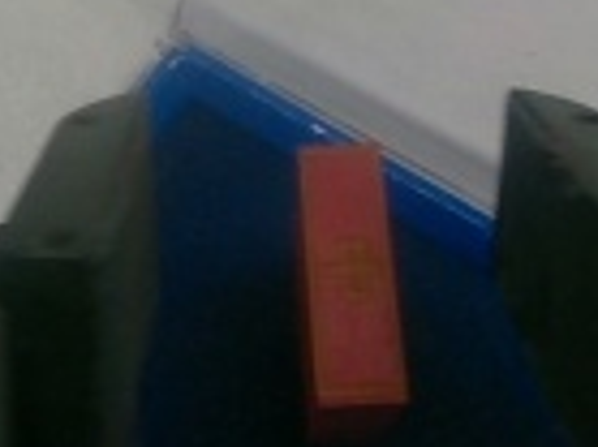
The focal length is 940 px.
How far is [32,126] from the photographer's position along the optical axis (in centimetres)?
18.2

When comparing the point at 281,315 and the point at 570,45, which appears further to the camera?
the point at 570,45

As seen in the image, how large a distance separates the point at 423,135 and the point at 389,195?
0.088ft

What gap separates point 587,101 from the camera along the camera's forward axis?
18.6 centimetres

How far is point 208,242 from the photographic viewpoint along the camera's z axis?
0.520ft

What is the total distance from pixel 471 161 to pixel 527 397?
0.05 metres

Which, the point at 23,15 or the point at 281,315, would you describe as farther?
the point at 23,15

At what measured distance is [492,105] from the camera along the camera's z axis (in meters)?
0.18

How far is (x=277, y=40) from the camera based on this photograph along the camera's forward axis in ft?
0.62

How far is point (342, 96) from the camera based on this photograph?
18.6 cm

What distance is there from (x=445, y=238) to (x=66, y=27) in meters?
0.09

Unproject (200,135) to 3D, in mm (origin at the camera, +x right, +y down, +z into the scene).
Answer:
(-18, -16, 165)

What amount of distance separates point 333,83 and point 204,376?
67mm

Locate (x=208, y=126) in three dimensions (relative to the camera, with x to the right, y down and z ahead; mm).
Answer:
(-16, -18, 166)

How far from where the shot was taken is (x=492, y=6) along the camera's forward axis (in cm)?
19.3

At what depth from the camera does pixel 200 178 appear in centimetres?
16.3
